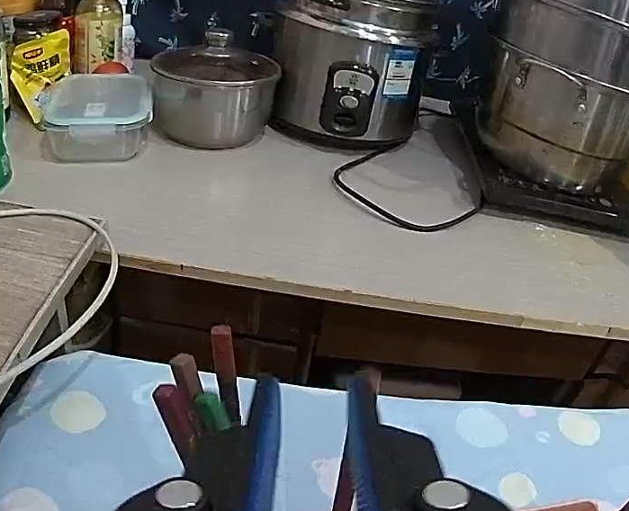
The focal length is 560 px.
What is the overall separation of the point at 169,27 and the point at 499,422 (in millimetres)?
962

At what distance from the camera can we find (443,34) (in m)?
0.976

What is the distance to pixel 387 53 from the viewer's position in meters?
0.729

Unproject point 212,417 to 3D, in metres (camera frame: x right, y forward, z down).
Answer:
(-0.035, 0.182, 0.056)

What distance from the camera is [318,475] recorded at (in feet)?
1.344

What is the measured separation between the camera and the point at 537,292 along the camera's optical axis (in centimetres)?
60.2

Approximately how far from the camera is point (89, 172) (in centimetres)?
66.7

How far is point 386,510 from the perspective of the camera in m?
0.077

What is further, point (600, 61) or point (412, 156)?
point (412, 156)

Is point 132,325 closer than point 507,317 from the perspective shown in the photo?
No

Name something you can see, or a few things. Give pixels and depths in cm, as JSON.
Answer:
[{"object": "blue patterned cloth", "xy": [537, 452], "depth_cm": 44.8}, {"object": "steamer pot", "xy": [582, 66], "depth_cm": 61.9}, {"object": "rice cooker", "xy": [357, 57], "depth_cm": 72.7}, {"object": "grey counter", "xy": [276, 210], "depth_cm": 66.0}, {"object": "small lidded pot", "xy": [213, 93], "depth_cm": 71.2}]

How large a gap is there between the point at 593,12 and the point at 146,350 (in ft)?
2.485

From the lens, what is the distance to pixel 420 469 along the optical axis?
88mm

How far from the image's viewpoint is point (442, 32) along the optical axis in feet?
3.196

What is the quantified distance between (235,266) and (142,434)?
0.672 feet

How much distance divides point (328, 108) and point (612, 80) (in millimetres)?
397

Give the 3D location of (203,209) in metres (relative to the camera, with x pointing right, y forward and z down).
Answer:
(-0.129, 0.635, -0.054)

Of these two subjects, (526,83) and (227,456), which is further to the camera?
(526,83)
